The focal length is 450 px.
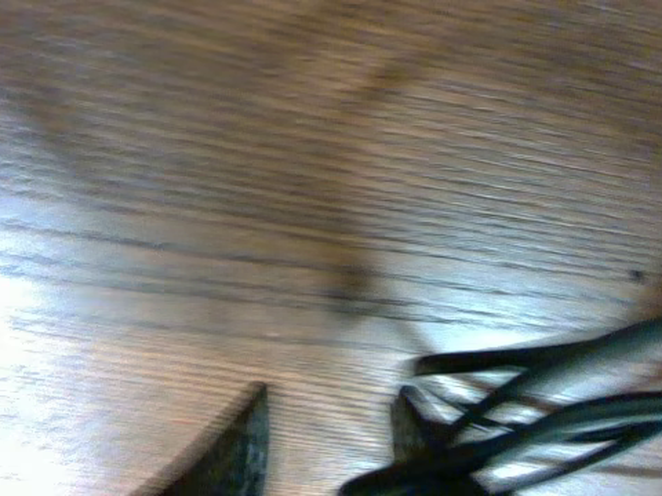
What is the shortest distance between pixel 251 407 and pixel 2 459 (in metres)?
0.09

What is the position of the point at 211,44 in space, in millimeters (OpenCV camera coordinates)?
(-21, -36, 79)

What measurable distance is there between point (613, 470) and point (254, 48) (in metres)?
0.15

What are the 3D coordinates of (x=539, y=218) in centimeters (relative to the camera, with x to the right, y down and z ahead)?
(4.5, -0.6, 9.6)

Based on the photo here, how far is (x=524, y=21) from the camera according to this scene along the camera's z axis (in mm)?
79

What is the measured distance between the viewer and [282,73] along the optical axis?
0.08 meters

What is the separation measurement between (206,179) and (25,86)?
35 millimetres

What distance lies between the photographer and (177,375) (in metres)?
0.11

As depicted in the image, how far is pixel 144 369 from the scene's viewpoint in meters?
0.11

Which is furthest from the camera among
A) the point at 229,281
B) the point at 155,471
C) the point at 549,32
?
the point at 155,471

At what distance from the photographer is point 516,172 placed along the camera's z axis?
0.09 meters

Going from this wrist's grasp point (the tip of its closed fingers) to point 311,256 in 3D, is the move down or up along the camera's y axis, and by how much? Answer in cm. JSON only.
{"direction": "up", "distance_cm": 3.2}

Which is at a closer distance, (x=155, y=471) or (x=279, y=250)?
(x=279, y=250)

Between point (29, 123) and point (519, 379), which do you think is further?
point (519, 379)

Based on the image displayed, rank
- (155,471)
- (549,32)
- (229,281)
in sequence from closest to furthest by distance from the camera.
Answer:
(549,32), (229,281), (155,471)

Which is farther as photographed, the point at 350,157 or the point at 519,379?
the point at 519,379

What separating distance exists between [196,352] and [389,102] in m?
0.07

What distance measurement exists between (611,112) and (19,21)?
109mm

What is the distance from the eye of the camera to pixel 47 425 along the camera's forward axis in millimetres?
119

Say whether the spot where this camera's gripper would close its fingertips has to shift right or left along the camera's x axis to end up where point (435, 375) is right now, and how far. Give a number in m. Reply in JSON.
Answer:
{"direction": "right", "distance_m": 0.026}

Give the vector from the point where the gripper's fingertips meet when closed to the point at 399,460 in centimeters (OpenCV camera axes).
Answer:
(1.2, 0.6, -1.1)

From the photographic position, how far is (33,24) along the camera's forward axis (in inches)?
3.04

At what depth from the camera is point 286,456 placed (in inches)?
5.01

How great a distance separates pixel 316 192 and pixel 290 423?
66 millimetres

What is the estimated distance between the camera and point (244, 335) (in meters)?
0.11

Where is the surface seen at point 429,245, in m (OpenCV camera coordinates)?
(0.022, 0.000, 0.098)

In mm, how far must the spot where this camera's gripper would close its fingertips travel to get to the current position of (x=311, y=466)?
46
